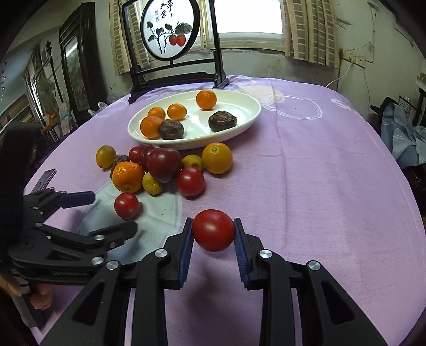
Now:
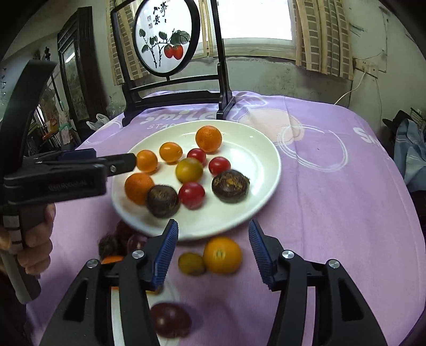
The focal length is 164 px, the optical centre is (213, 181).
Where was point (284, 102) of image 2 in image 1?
[270, 81]
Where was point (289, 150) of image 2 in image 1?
[270, 107]
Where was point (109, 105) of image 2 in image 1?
[109, 95]
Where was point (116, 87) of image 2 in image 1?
[117, 78]
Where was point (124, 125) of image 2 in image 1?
[130, 103]
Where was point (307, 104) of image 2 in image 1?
[291, 83]
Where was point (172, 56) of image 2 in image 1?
[176, 44]
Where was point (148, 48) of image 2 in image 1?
[154, 38]
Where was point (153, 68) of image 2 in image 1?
[158, 54]
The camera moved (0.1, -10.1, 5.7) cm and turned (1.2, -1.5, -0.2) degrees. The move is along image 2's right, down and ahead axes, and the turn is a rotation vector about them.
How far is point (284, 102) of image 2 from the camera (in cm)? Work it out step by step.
Same point in image 1: (270, 81)
Lens distortion: too large to triangulate
Depth ≈ 40.8 cm
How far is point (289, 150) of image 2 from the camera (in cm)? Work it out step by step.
Same point in image 1: (270, 107)
Lens distortion: too large to triangulate
Depth ≈ 26.3 cm
